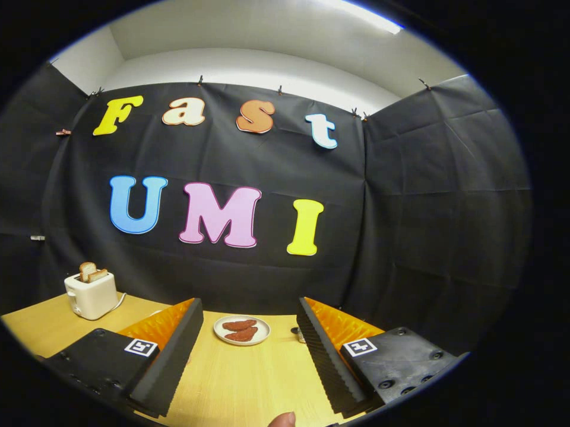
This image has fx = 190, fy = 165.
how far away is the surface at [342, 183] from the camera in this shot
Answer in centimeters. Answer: approx. 99.2 centimeters
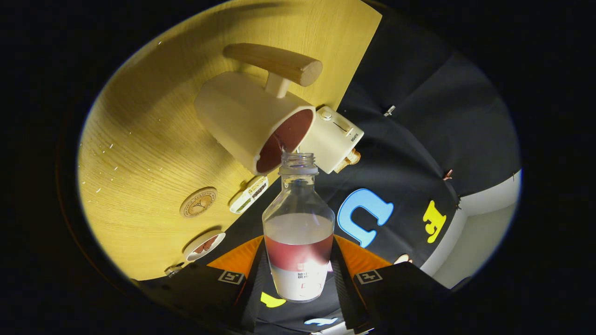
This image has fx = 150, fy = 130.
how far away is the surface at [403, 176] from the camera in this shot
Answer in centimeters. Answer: approx. 86.6 centimeters
